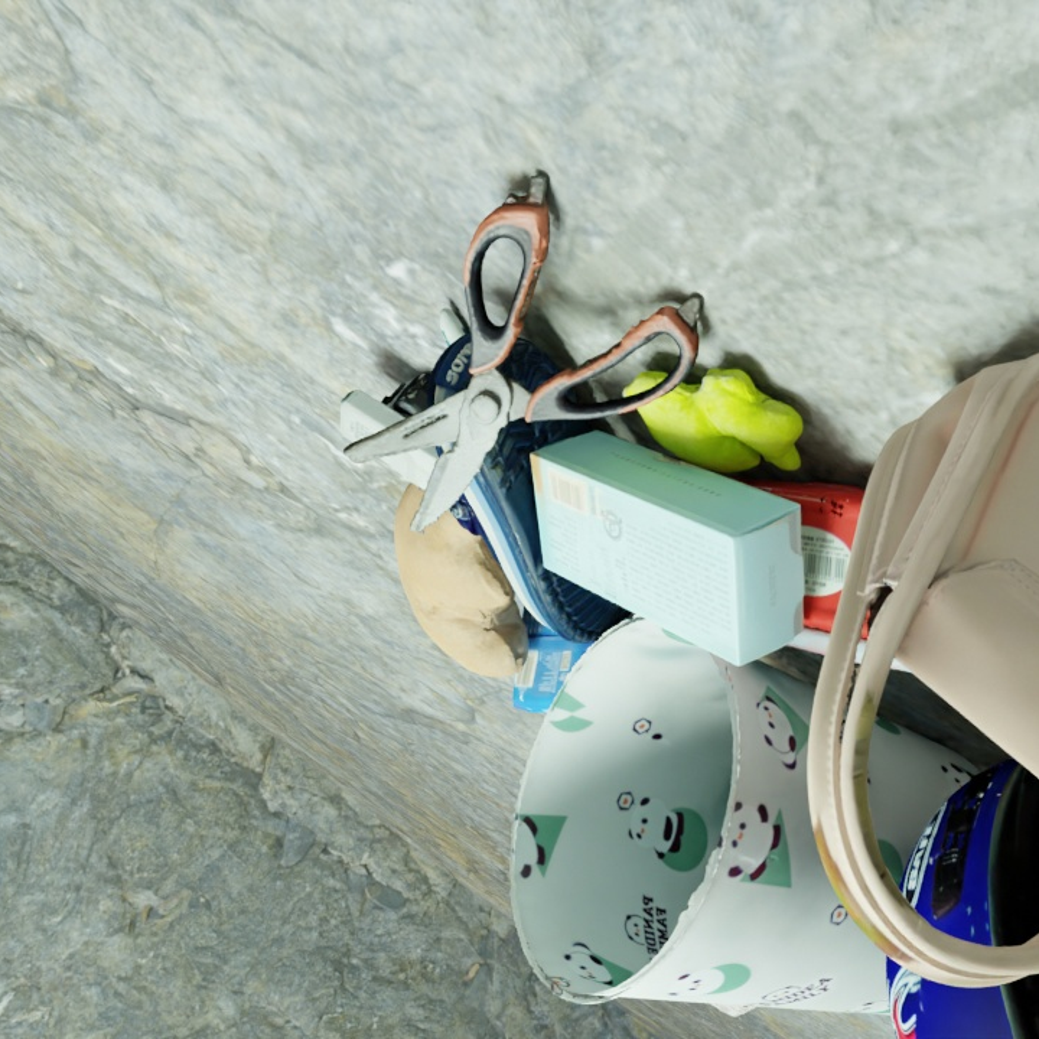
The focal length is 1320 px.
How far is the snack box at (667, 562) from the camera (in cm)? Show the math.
Edges: (534, 495), (805, 597)
True span ≈ 15.7 cm
Span in pixels = √((805 - 534)² + (597 - 495)²) = 290 px
Depth = focal length · true span / span in pixels = 1320 · 15.7 / 290 = 71.5 cm
